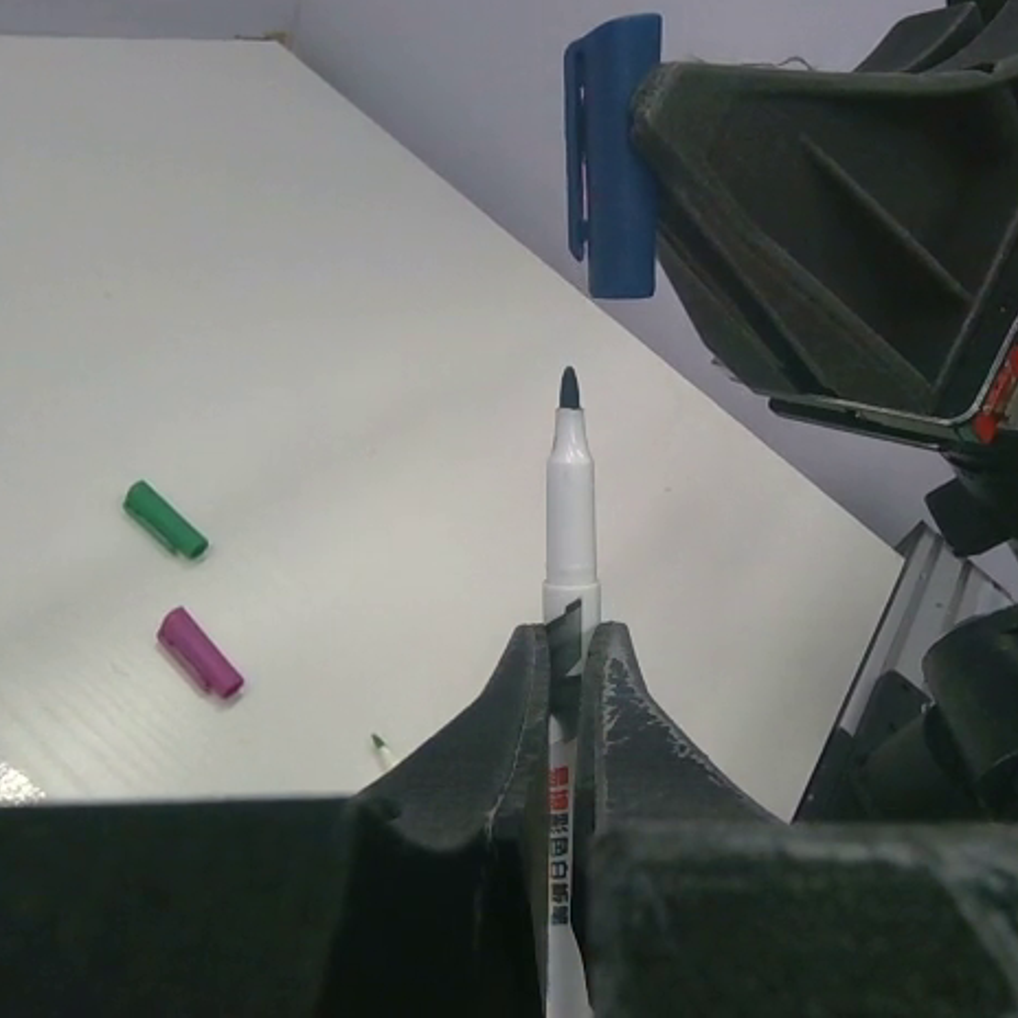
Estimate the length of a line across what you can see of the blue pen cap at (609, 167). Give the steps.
True size ≈ 4.0 cm
Opposite edges: (607, 297), (613, 21)
Size in pixels = √((613 - 607)² + (297 - 21)²) = 276 px
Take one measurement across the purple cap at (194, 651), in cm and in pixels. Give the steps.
True size ≈ 4.2 cm
Opposite edges: (164, 617), (233, 694)
Size in pixels = √((233 - 164)² + (694 - 617)²) = 103 px
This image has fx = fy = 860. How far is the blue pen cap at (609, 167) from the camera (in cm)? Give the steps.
Distance from the camera = focal length · true size / size in pixels = 860 · 4.0 / 276 = 12.5 cm
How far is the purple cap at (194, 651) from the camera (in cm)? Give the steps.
Distance from the camera = focal length · true size / size in pixels = 860 · 4.2 / 103 = 35.1 cm
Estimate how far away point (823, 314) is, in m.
0.151
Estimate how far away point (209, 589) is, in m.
0.369
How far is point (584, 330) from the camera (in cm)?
67.3
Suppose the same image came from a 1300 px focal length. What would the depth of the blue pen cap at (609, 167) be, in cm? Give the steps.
Distance from the camera = focal length · true size / size in pixels = 1300 · 4.0 / 276 = 18.8 cm
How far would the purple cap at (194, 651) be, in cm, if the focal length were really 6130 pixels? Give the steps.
Distance from the camera = focal length · true size / size in pixels = 6130 · 4.2 / 103 = 250.0 cm
